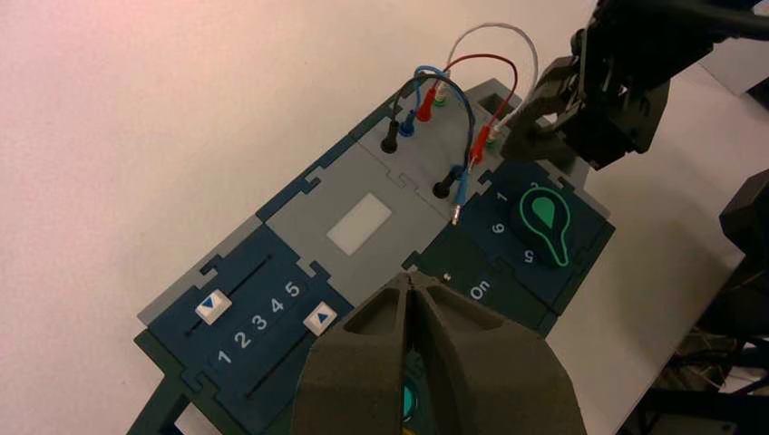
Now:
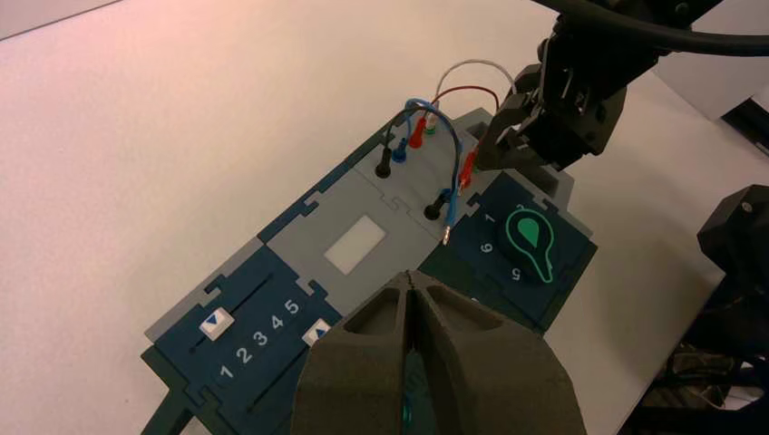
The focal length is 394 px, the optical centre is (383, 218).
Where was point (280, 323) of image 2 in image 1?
[280, 307]
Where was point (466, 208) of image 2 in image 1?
[477, 186]
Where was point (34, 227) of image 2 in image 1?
[23, 203]
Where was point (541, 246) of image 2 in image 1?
[557, 227]
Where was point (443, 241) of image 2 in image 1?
[453, 221]
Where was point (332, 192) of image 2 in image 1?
[335, 168]
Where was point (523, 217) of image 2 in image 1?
[538, 195]
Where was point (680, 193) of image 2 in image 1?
[700, 172]
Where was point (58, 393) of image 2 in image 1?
[53, 375]
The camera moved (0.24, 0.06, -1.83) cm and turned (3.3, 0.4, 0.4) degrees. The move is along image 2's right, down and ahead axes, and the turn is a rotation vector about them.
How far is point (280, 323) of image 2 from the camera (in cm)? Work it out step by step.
In image 1: (280, 307)
Lens distortion: small
Without the rotation = (280, 307) rotated by (-3.3, -0.4, -0.4) degrees = (276, 332)
Parallax in y = 332 - 323 = 9 px, too small to triangulate
Depth ≈ 27.5 cm
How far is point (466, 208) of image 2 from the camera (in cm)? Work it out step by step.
In image 1: (477, 186)
Lens distortion: small
Without the rotation = (477, 186) rotated by (-3.3, -0.4, -0.4) degrees = (474, 208)
Parallax in x = 474 - 466 = 8 px, too small to triangulate
Depth ≈ 33.8 cm
